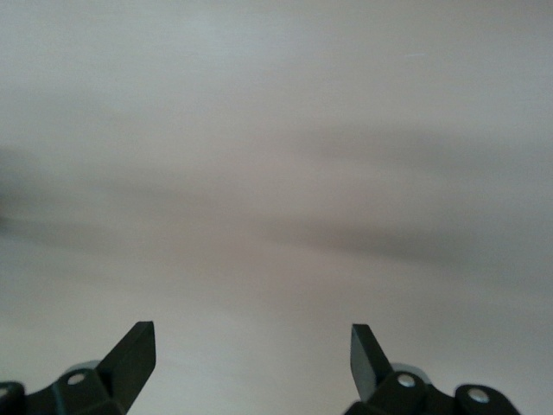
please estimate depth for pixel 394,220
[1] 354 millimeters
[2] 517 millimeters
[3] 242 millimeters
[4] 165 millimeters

[1]

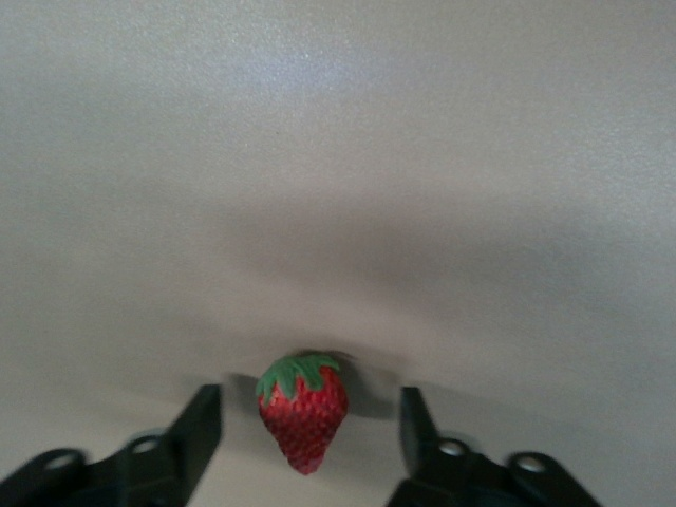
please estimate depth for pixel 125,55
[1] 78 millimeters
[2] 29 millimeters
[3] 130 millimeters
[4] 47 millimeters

[3]

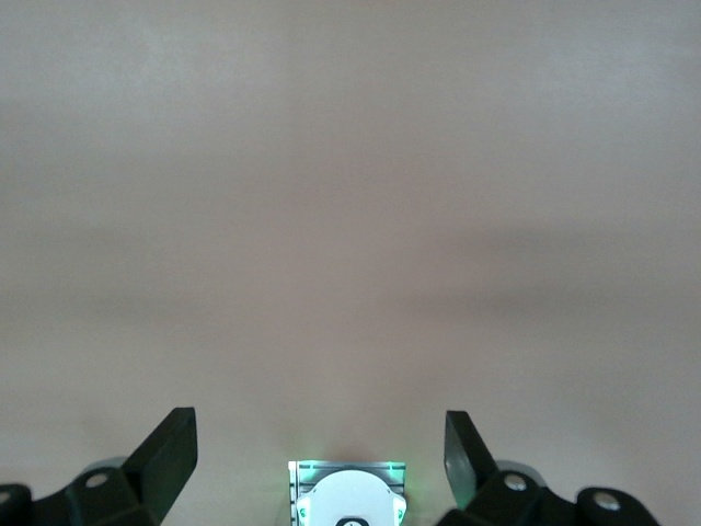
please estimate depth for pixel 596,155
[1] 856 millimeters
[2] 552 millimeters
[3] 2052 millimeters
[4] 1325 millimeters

[2]

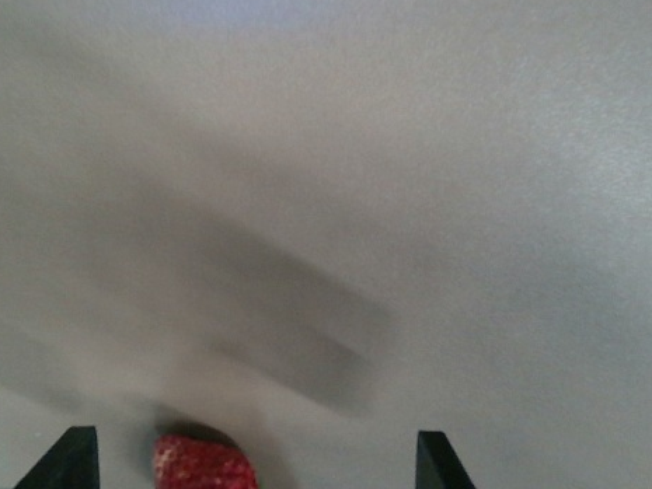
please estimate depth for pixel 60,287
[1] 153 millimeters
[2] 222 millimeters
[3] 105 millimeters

[1]

